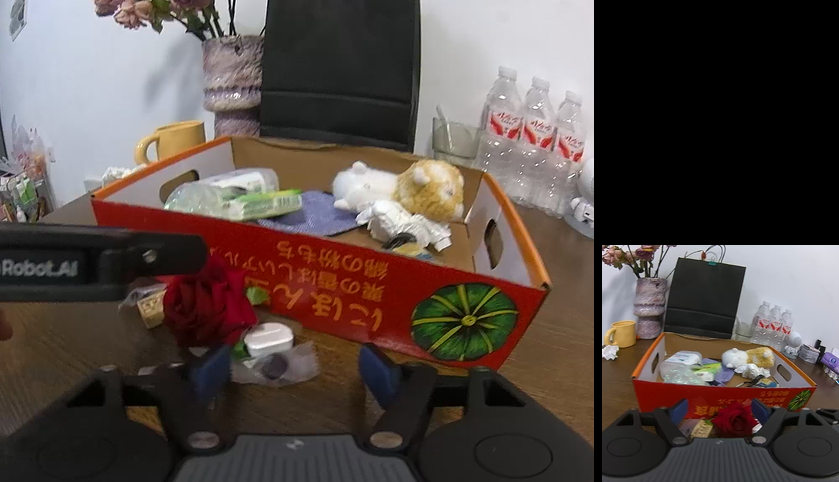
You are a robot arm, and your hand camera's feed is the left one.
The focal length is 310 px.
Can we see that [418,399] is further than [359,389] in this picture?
No

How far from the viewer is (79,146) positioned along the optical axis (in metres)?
1.027

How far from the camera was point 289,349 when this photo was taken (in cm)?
16.9

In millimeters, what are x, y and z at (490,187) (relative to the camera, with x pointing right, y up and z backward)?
(194, 58, -268)

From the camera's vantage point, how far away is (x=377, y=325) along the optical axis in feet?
0.560

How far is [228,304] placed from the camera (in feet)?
0.541

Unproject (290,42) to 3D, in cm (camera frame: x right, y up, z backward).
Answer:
(-1.0, 32.5, -43.6)

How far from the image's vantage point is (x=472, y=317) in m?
0.142

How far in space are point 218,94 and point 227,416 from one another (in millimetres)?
535

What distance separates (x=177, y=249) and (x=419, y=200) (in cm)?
19.9

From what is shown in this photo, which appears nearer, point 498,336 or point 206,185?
point 498,336

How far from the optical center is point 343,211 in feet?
1.098

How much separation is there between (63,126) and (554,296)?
1634mm

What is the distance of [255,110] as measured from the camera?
21.77 inches

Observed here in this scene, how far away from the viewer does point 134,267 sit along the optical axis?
0.097m

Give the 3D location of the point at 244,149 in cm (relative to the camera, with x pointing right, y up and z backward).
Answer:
(-6.9, 12.3, -40.2)

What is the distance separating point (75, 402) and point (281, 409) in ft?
0.361

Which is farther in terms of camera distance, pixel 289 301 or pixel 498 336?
pixel 289 301

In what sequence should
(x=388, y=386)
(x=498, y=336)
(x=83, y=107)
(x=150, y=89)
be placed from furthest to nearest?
(x=83, y=107)
(x=150, y=89)
(x=498, y=336)
(x=388, y=386)

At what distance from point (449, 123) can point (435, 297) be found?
17.40 inches

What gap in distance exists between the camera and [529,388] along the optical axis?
142 mm

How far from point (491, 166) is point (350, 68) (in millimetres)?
275

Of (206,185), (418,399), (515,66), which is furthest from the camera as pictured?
(515,66)
